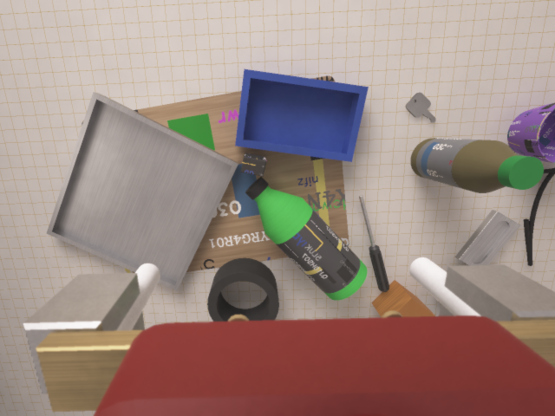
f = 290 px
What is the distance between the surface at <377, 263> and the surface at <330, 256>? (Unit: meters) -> 0.105
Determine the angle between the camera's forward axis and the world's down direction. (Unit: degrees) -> 15
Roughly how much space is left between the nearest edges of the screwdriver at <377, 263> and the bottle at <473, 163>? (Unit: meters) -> 0.077
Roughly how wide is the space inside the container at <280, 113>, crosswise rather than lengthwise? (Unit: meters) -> 0.073
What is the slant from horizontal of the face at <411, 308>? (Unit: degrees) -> 0
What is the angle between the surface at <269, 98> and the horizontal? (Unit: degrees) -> 0
